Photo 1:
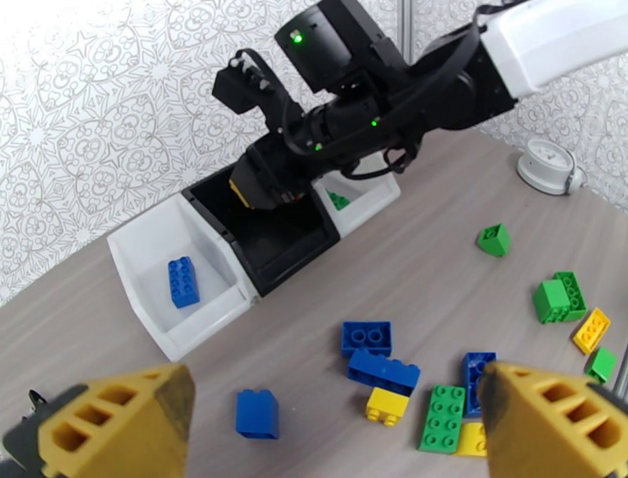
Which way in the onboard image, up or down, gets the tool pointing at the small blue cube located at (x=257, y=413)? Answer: Down
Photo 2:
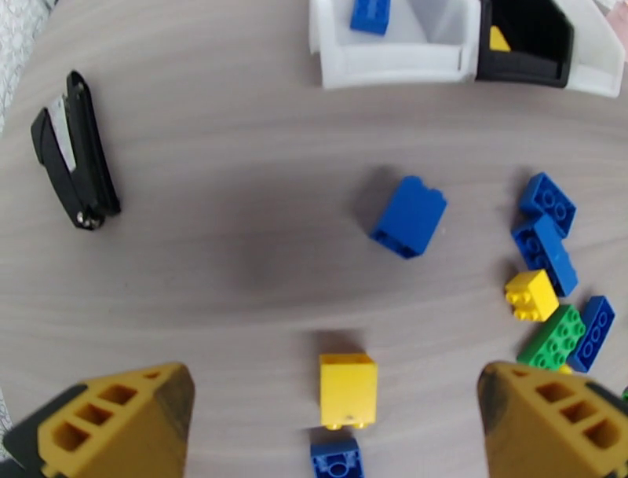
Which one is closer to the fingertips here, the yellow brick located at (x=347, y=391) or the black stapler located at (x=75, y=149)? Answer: The yellow brick
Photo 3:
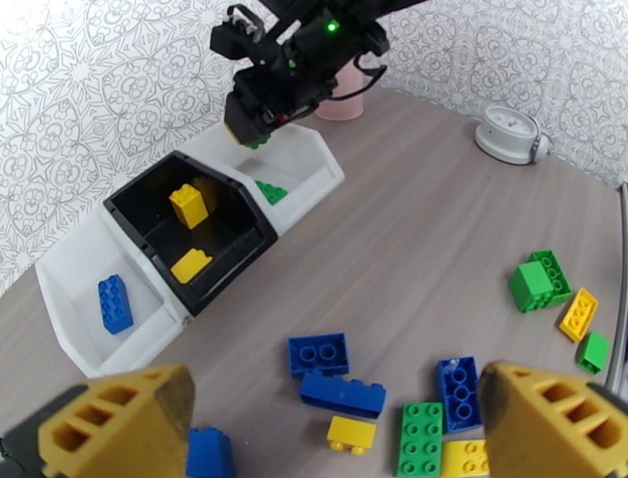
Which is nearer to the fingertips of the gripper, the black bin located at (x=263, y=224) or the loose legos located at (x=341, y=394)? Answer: The loose legos
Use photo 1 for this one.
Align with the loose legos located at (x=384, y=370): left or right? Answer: Right
